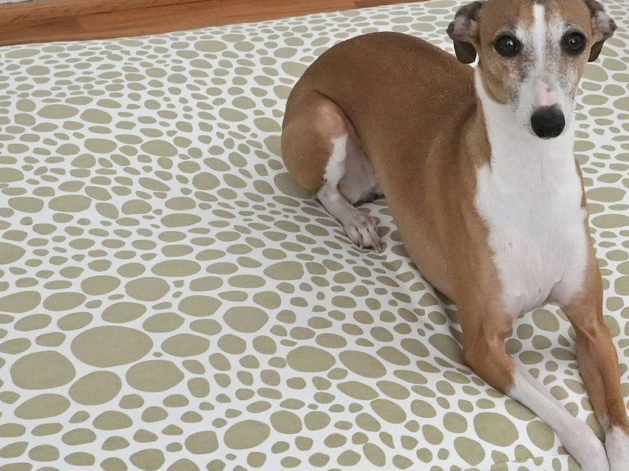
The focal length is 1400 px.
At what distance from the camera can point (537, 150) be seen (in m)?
1.48

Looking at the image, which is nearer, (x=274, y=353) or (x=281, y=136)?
(x=274, y=353)

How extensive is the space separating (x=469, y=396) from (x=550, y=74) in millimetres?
404

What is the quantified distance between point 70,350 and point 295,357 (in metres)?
0.26

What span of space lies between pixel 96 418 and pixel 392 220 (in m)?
0.56

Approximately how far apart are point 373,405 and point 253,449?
0.15 meters

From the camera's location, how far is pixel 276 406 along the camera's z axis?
5.19 ft

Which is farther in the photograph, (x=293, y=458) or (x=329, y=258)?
(x=329, y=258)

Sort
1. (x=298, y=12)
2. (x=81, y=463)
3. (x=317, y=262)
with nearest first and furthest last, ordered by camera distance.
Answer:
(x=81, y=463)
(x=317, y=262)
(x=298, y=12)

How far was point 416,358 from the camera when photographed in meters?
1.67

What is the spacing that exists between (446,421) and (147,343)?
369 millimetres

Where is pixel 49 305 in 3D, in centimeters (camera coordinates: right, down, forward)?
(-32, 8, 175)

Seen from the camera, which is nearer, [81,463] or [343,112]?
[81,463]

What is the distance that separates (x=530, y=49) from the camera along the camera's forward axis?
1.40m

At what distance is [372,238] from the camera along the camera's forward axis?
6.21 feet

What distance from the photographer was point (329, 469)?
1.51m

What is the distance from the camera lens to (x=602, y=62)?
2.25 m

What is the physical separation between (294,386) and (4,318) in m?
0.38

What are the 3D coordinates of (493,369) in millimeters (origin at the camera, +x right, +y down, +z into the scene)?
(206, 155, 1605)

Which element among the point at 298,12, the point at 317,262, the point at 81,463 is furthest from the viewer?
the point at 298,12

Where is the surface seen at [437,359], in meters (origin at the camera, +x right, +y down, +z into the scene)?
(0.15, 0.15, 1.67)

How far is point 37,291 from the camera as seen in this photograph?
1771mm

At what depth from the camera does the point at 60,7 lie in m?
2.93
